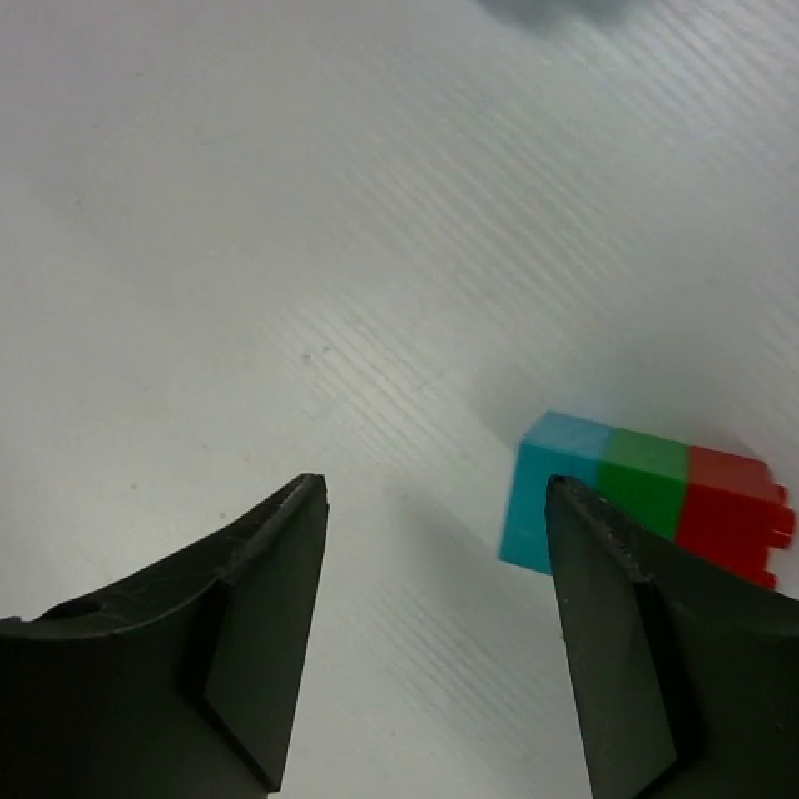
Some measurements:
How far forward is the teal-blue lego, measured from the fingertips along where the gripper points? Answer in centimeters.

1.0 centimeters.

How far left/right must the TCP travel to sit in line with the teal-blue lego?
[A] left 3.0 centimeters [B] right 3.0 centimeters

[B]

